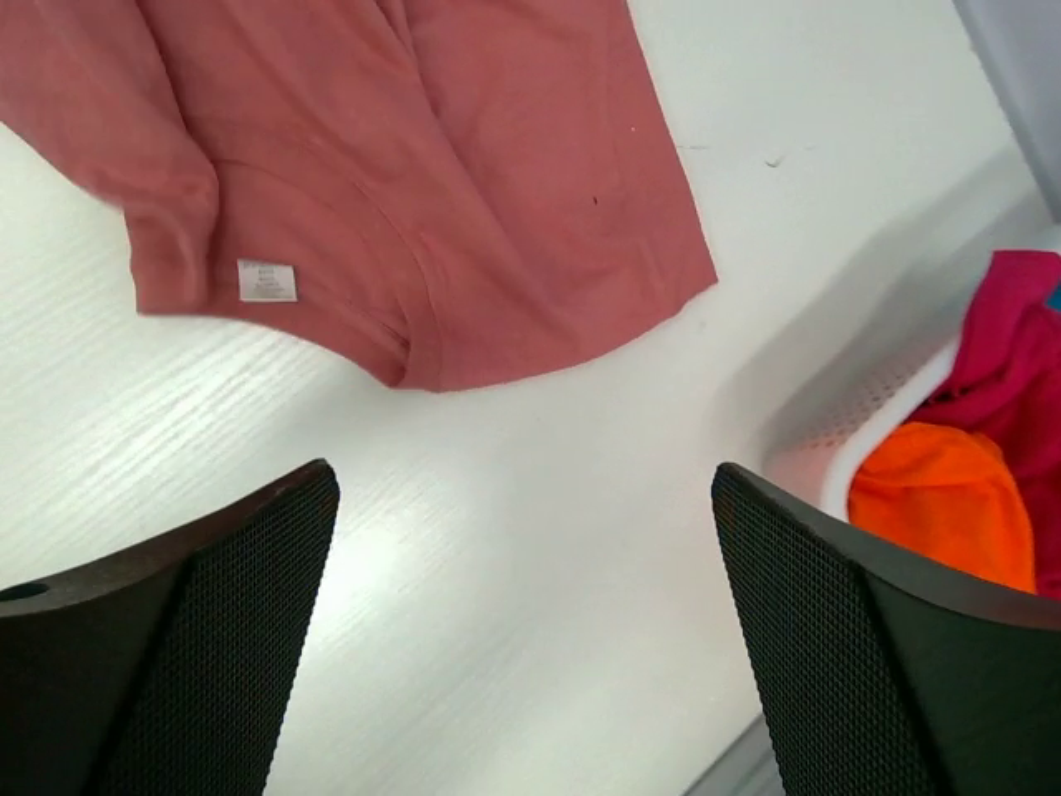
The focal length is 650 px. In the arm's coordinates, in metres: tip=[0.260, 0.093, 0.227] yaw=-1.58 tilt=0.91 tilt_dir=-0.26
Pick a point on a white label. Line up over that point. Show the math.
White label: at (267, 282)
Where the gripper would land: (407, 427)
Error right in the image ≈ -0.071 m
Error up in the image ≈ 0.073 m
Image right, in the arm's axes = (cos(yaw), sin(yaw)) = (cos(-1.58), sin(-1.58)) = (-0.009, -1.000)
Image up, in the arm's axes = (-sin(yaw), cos(yaw)) = (1.000, -0.009)
Move = error right × image right + error up × image up = -0.071 × (-0.009, -1.000) + 0.073 × (1.000, -0.009) = (0.074, 0.070) m
New position = tip + move = (0.260, 0.093) + (0.074, 0.070) = (0.334, 0.163) m
Distance to move = √(0.074² + 0.070²) = 0.102 m
Lined up before moving (within 0.02 m)? 0.102 ≥ 0.02, so no
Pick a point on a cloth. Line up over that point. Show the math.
Cloth: at (461, 174)
Where the gripper would land: (407, 427)
Error right in the image ≈ 0.028 m
Error up in the image ≈ 0.137 m
Image right, in the arm's axes = (cos(yaw), sin(yaw)) = (cos(-1.58), sin(-1.58)) = (-0.009, -1.000)
Image up, in the arm's axes = (-sin(yaw), cos(yaw)) = (1.000, -0.009)
Move = error right × image right + error up × image up = 0.028 × (-0.009, -1.000) + 0.137 × (1.000, -0.009) = (0.137, -0.029) m
New position = tip + move = (0.260, 0.093) + (0.137, -0.029) = (0.397, 0.064) m
Distance to move = √(0.137² + (-0.029)²) = 0.140 m
Lined up before moving (within 0.02 m)? 0.140 ≥ 0.02, so no
